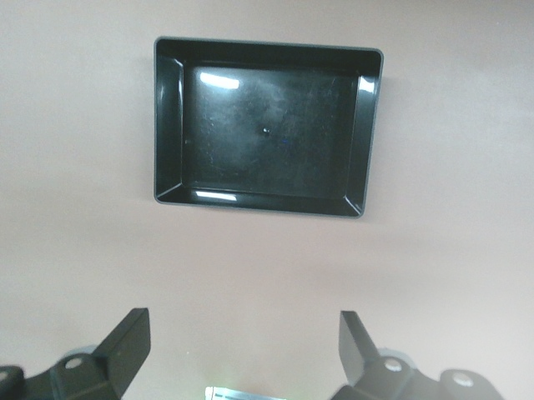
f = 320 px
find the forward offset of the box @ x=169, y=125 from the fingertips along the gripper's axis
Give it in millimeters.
394 mm.

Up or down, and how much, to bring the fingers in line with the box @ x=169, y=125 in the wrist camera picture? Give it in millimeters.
Up: 142 mm.

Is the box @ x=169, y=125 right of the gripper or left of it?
Left.

